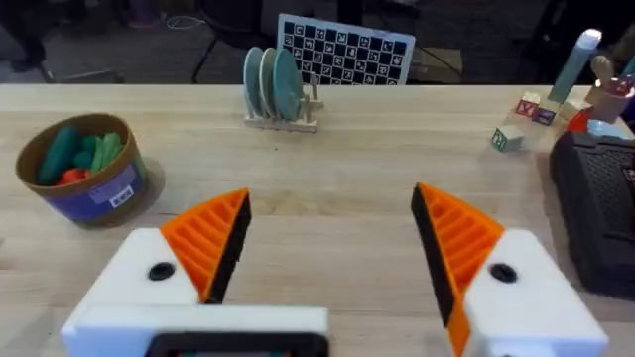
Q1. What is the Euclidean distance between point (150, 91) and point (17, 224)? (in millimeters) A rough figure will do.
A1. 328mm.

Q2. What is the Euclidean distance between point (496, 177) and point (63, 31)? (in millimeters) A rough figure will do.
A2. 3529mm.

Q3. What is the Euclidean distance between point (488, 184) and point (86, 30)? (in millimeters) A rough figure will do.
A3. 3407mm.

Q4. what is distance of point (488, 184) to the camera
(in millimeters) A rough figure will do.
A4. 544mm.

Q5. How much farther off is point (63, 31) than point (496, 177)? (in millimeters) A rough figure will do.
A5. 2367mm.

